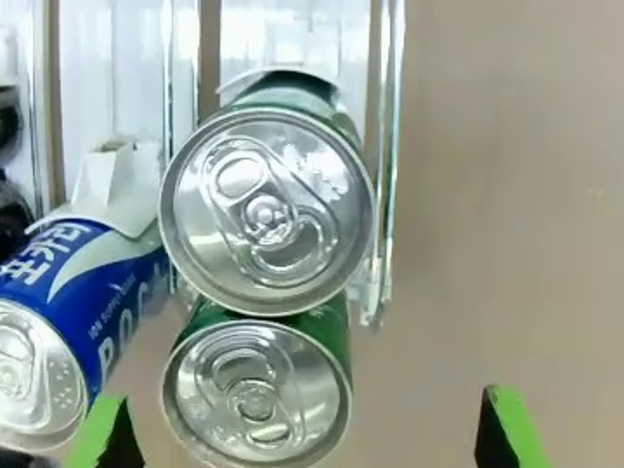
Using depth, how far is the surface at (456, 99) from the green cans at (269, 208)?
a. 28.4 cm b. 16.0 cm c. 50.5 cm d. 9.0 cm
b
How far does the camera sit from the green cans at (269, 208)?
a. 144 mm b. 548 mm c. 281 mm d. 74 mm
a
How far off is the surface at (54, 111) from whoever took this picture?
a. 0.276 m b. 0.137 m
a
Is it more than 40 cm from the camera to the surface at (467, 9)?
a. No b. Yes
a
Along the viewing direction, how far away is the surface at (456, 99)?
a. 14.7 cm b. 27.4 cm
b
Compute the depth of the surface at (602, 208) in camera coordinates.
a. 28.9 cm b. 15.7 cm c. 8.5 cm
a
